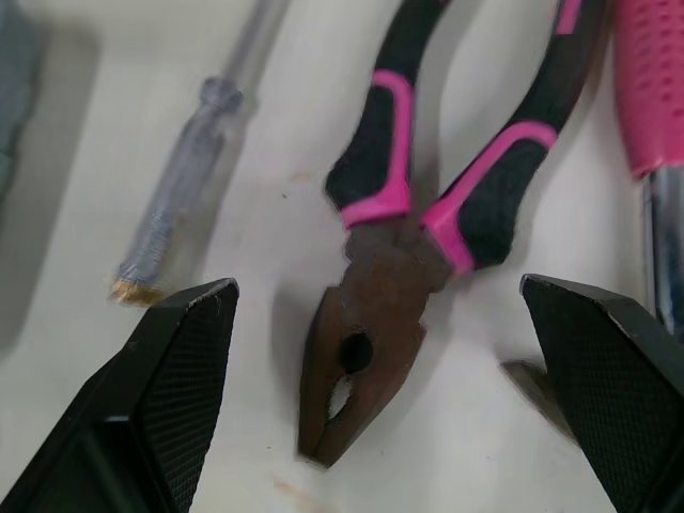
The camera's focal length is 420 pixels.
farther from viewpoint the point at (297,61) vs the point at (652,255)	The point at (297,61).
estimated depth of the point at (635,407)	64mm.
the point at (221,186) distance to camera	118mm.
the point at (113,110) distance to camera	126mm.
camera-to-point at (554,71) distance	106mm.
the point at (241,92) camera distance	123mm.
distance the point at (635,407) to the point at (297,61)	118mm.
